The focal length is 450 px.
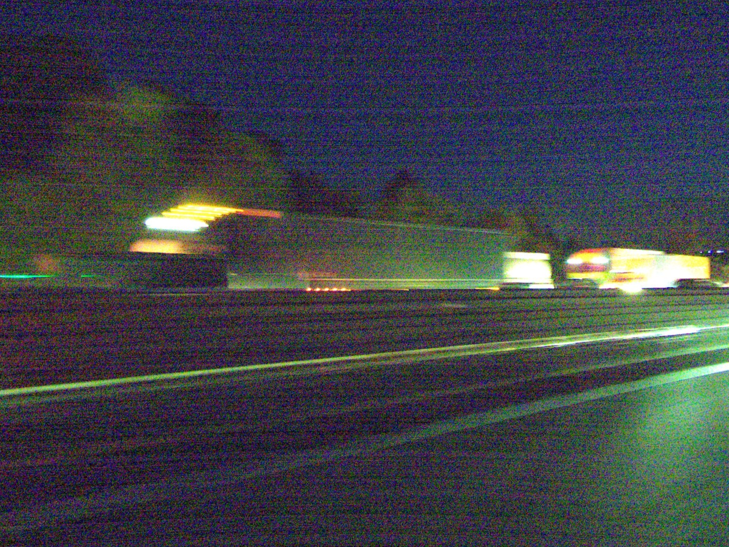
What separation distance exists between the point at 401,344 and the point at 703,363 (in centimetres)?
570

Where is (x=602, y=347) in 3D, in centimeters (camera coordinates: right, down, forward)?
(464, 138, 868)

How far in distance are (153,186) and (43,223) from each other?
633 cm

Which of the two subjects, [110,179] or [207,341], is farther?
[110,179]

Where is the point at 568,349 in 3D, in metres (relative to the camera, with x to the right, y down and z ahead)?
(3.78, 1.36, 8.28)

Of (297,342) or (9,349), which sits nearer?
(9,349)

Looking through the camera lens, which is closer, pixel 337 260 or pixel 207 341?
pixel 207 341

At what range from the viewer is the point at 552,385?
619 centimetres

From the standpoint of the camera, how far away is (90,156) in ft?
81.4

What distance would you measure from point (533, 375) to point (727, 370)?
3.51 metres

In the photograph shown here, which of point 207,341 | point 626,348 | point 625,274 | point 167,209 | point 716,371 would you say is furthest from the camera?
point 625,274

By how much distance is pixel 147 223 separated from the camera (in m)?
27.4

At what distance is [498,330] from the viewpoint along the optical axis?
6.89 metres

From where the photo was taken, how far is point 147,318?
4.34m

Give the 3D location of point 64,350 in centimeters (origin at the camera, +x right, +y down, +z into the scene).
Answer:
(-266, 66, 401)

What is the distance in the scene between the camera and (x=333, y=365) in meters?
6.74

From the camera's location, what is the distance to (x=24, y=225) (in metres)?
24.6

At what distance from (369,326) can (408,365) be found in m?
1.39

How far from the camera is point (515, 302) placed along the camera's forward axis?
6.98 metres

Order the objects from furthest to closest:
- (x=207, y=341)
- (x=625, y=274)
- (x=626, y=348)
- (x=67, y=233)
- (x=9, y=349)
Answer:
(x=625, y=274)
(x=67, y=233)
(x=626, y=348)
(x=207, y=341)
(x=9, y=349)

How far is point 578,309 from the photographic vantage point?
7.81 meters

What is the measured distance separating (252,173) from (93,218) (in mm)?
9216

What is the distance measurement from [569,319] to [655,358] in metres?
2.13
